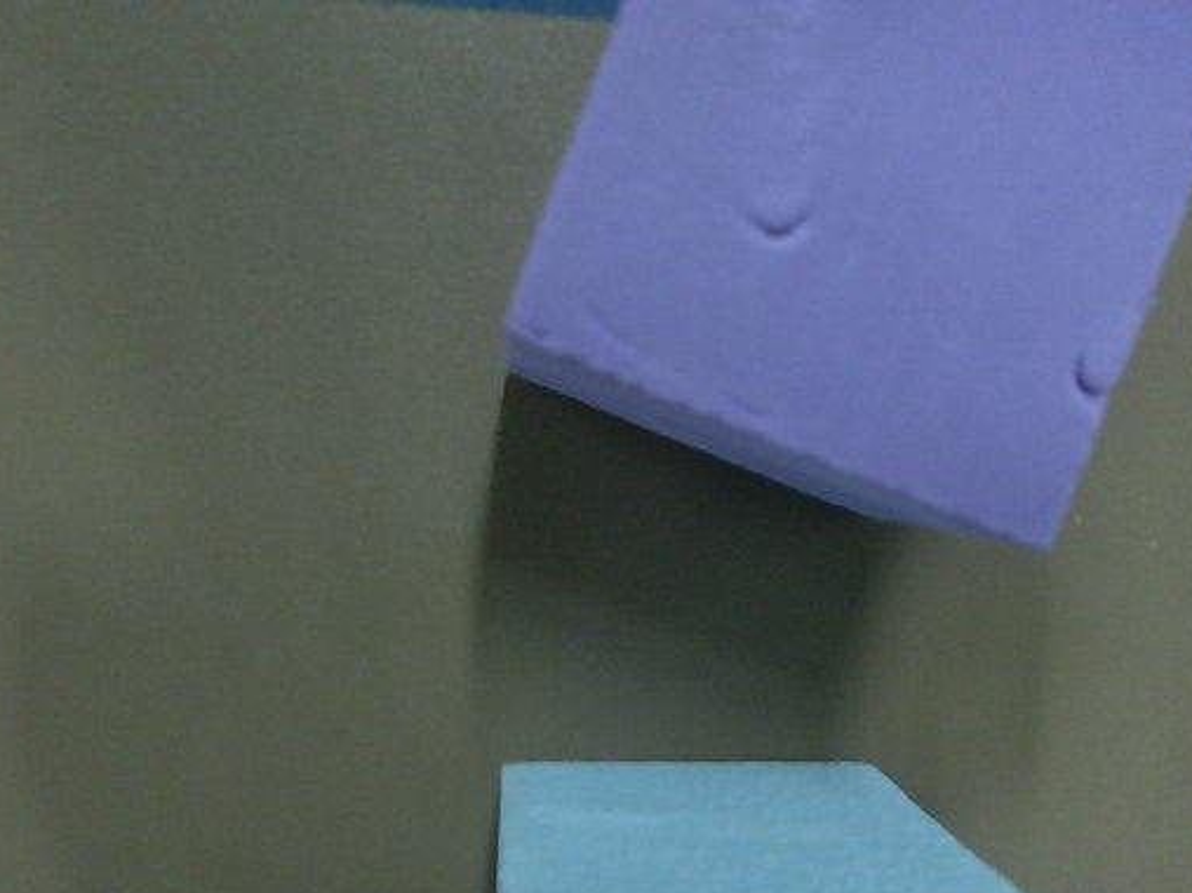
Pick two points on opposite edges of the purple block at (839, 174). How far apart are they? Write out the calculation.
Actual span ~ 6.1 cm
Edges: (596, 82), (1152, 294)
Span in pixels = sqrt((1152 - 596)**2 + (294 - 82)**2) = 595 px
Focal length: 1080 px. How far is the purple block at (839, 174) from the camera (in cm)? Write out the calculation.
Depth = focal length * actual span / span in pixels = 1080 * 6.1 / 595 = 11.1 cm
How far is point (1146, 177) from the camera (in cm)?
11.0
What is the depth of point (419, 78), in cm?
15.8
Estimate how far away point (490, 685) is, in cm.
17.0
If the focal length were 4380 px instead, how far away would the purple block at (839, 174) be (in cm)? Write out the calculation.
Depth = focal length * actual span / span in pixels = 4380 * 6.1 / 595 = 44.9 cm
